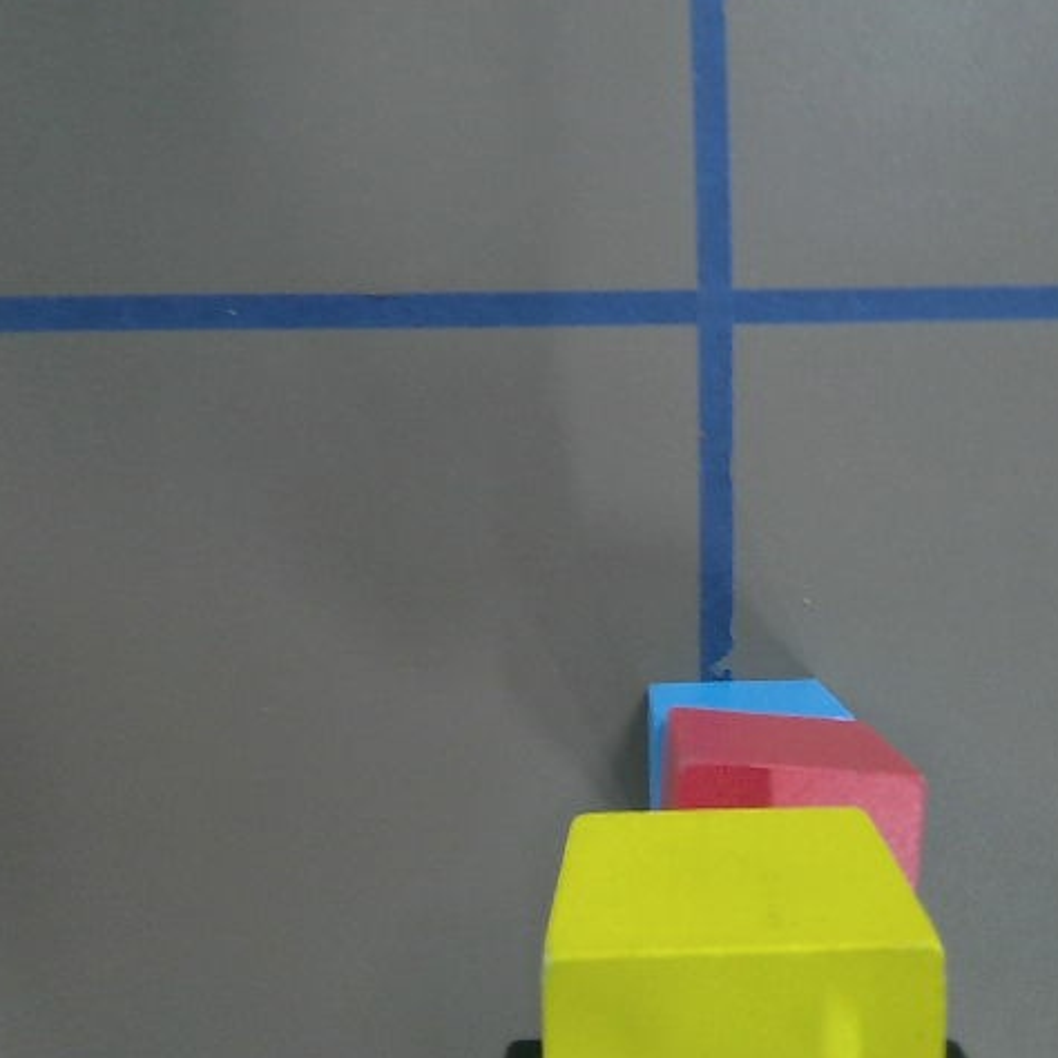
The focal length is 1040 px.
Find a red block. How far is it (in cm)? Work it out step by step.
Position in the image: (728, 757)
Endpoints: (668, 735), (922, 814)
Size in the image = sqrt((922 - 668)^2 + (814 - 735)^2) = 266 px
Physical size: about 5.3 cm
Depth = focal length * physical size / size in the image = 1040 * 5.3 / 266 = 20.7 cm
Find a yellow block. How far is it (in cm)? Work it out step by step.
Position in the image: (757, 936)
Endpoints: (547, 936), (936, 936)
Size in the image = 936 - 547 = 389 px
Physical size: about 5.1 cm
Depth = focal length * physical size / size in the image = 1040 * 5.1 / 389 = 13.6 cm
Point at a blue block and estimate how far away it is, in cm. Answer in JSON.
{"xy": [802, 697], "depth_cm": 27.5}
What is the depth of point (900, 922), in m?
0.139
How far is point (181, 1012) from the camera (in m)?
0.293
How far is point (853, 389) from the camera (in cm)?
28.6
